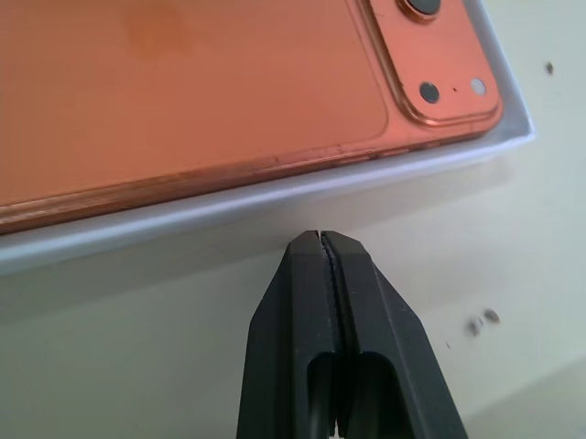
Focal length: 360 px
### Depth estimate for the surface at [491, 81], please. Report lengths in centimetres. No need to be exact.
12 centimetres or so.

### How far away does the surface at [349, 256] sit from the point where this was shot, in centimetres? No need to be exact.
Depth: 8 centimetres.

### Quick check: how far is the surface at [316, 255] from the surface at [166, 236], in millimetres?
37 millimetres

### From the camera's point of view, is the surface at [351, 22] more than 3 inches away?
Yes.

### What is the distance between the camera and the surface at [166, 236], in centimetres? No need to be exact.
I'd say 9 centimetres.

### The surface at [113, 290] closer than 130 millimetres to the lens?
Yes.

